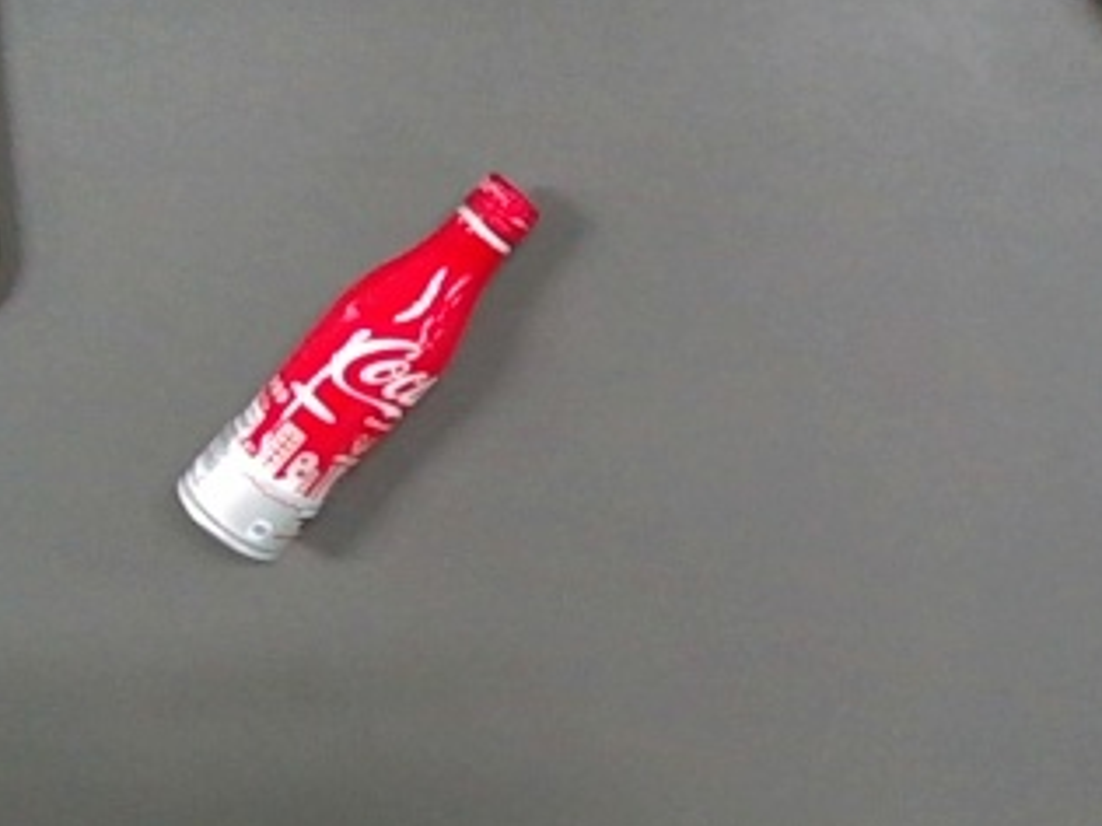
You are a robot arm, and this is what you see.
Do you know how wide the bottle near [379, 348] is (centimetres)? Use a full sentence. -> A grasp on the bottle near [379, 348] requires a jaw opening of about 4.9 centimetres.
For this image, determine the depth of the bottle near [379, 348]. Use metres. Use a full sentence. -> Seen from the camera, the bottle near [379, 348] lies at a depth of 0.524 metres.
